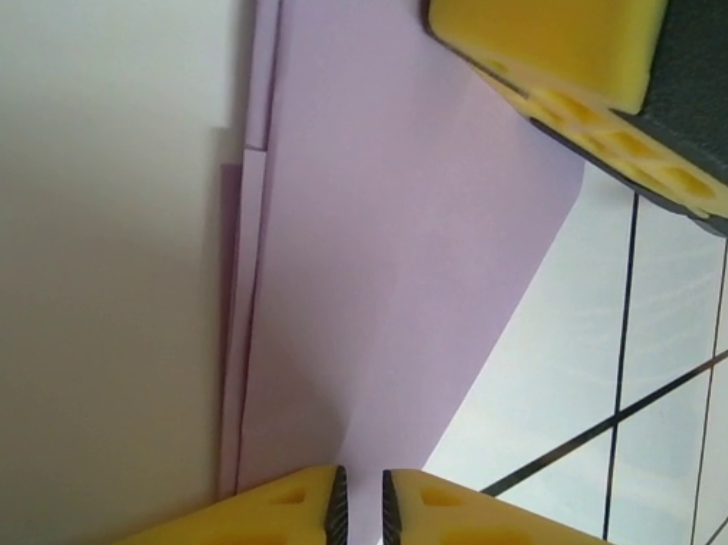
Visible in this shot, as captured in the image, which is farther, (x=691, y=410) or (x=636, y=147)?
(x=691, y=410)

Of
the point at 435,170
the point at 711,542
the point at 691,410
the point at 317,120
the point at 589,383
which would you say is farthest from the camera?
the point at 711,542

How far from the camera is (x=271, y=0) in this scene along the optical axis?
80mm

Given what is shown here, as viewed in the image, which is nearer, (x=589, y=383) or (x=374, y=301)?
(x=374, y=301)

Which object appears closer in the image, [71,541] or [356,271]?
[71,541]

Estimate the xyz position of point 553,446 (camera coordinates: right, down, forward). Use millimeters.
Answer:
(52, 47, 154)

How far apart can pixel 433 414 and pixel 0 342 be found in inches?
3.14

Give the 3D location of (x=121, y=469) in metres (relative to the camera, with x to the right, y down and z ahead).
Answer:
(-0.031, 0.026, 0.072)

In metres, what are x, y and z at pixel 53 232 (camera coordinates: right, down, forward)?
(-0.035, -0.005, 0.064)

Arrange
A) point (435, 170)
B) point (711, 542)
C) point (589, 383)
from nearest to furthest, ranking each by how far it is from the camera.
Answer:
point (435, 170), point (589, 383), point (711, 542)

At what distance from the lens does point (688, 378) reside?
23.0 cm

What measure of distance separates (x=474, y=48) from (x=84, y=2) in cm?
5.8

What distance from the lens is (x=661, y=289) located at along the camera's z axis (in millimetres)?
196

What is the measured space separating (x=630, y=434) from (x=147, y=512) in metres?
0.170

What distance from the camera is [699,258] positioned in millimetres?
221

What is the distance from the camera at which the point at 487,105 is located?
11.6 centimetres

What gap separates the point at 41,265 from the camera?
2.51 inches

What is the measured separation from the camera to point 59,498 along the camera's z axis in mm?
67

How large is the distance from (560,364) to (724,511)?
0.746ft

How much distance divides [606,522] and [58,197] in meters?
0.192

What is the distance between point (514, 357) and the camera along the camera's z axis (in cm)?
13.5

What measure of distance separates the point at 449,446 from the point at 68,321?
0.271 feet

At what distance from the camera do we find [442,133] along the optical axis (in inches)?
4.25
